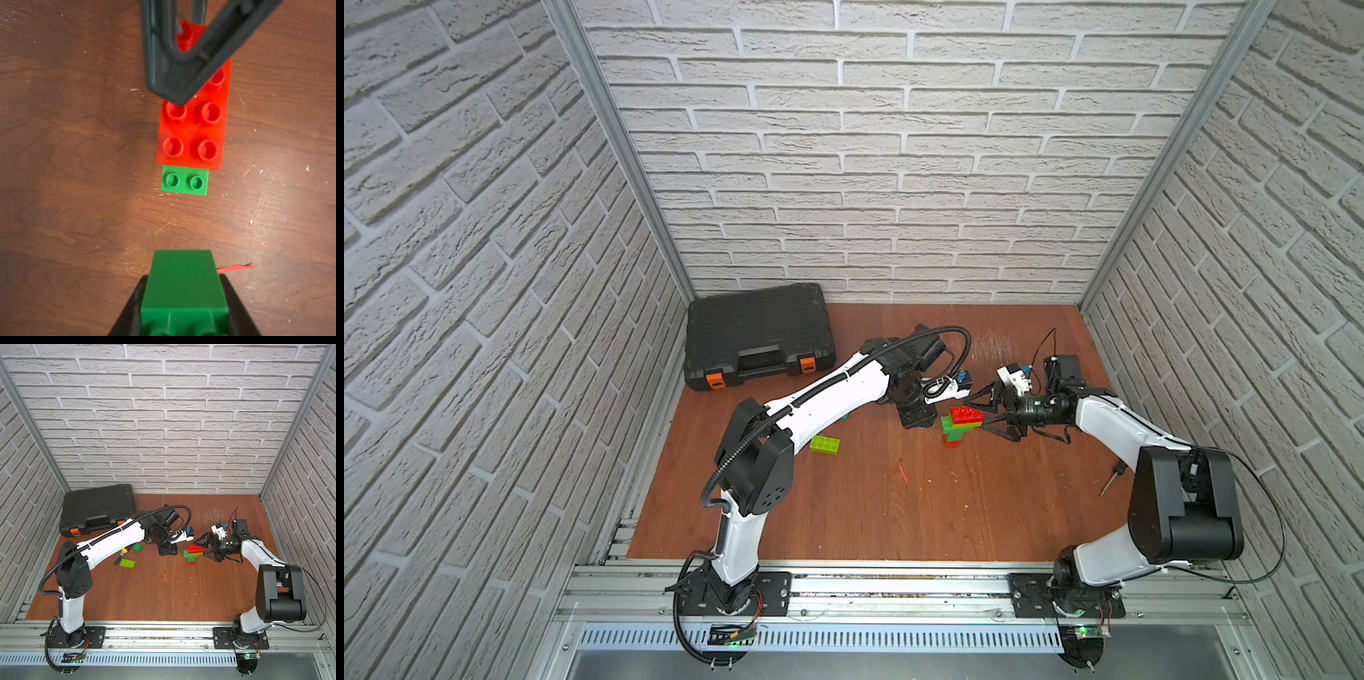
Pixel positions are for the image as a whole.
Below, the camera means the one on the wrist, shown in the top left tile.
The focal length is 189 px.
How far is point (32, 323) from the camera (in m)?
0.228
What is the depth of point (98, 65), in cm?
22.2
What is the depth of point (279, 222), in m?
0.230
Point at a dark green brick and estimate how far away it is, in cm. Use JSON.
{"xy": [184, 286], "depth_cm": 7.3}
